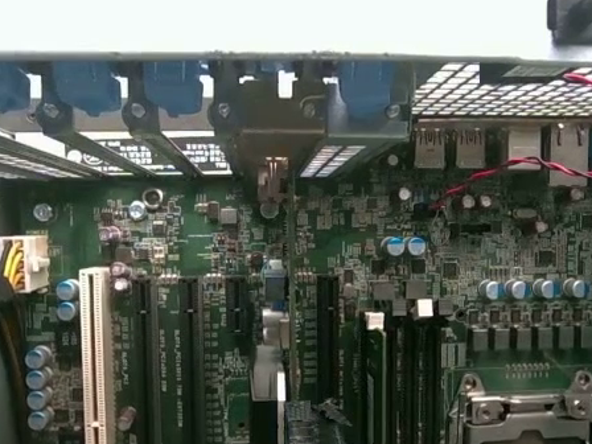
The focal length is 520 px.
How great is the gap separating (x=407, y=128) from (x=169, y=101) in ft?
0.188

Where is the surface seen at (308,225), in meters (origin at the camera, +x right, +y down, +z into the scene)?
(0.006, 0.002, 0.237)

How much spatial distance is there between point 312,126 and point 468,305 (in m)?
0.151

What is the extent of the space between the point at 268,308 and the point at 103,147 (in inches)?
2.80

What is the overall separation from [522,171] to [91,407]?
206mm

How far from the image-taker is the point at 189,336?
0.228 m

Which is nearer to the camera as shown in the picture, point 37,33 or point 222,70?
point 37,33

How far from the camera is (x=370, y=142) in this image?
5.33 inches

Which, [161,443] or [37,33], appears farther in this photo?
[161,443]

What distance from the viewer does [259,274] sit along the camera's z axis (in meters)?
0.234

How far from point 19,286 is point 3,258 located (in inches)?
0.49

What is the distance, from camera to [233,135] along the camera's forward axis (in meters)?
0.129

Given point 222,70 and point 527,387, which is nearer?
point 222,70

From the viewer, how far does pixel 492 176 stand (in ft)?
0.777

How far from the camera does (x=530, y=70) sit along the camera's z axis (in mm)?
104

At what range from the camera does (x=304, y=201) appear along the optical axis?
0.237 meters

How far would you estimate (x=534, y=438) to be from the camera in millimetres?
239

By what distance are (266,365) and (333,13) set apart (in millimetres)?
115

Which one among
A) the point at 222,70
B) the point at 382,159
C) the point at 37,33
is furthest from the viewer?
the point at 382,159

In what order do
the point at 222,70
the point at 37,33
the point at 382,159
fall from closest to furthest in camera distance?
1. the point at 37,33
2. the point at 222,70
3. the point at 382,159

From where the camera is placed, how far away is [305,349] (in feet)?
0.765

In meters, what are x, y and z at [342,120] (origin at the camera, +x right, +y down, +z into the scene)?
(0.011, -0.024, 0.128)

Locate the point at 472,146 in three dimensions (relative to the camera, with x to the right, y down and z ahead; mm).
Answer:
(76, -32, 226)
